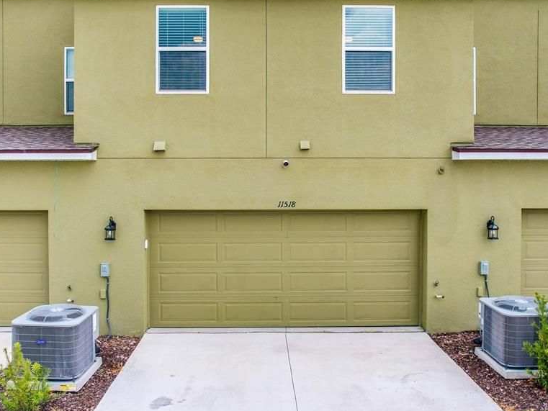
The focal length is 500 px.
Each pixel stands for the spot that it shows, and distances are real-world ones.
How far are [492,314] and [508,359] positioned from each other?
0.63m

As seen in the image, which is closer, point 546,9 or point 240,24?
point 240,24

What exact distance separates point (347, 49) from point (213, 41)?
229cm

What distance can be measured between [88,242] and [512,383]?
676 cm

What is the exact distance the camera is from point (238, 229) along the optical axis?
885 centimetres

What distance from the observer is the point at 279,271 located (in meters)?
8.89

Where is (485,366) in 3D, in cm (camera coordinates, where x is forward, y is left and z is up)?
(718, -298, -227)

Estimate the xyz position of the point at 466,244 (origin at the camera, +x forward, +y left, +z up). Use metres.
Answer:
(8.77, -3.32, -0.67)

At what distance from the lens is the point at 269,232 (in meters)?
8.87

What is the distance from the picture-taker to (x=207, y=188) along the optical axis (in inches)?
337

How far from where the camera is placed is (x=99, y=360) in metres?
7.17

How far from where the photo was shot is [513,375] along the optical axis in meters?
6.72

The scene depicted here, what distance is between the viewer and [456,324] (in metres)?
8.79

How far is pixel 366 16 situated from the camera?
8.61 meters

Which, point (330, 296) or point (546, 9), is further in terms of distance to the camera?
point (546, 9)

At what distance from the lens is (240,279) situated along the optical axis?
885 centimetres

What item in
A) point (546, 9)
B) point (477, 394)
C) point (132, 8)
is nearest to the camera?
point (477, 394)

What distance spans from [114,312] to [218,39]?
4.99 m

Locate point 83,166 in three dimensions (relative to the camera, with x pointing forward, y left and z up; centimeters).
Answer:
(846, 325, 66)

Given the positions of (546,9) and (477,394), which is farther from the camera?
(546,9)

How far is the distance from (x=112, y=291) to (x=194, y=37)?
457cm

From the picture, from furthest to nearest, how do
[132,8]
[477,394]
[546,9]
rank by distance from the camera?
1. [546,9]
2. [132,8]
3. [477,394]

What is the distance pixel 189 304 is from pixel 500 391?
5022 millimetres
